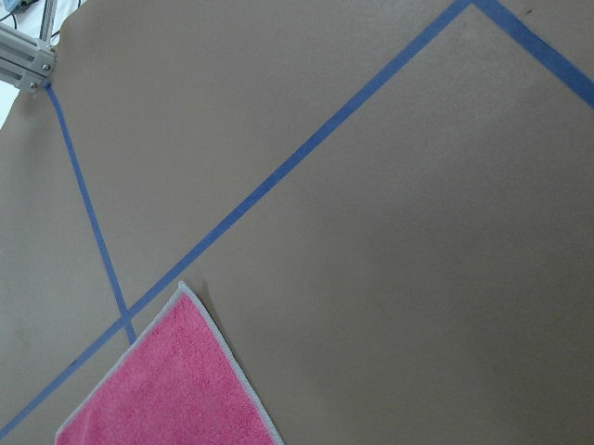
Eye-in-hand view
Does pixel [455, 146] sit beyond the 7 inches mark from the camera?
Yep
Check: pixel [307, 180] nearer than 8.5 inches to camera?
Nope
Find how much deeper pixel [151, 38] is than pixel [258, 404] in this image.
Approx. 5.8 inches
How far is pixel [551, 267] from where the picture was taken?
Approx. 9.1 inches
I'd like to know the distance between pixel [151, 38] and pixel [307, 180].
Approx. 10.8 inches
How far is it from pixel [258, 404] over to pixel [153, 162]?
Approx. 10.0 inches
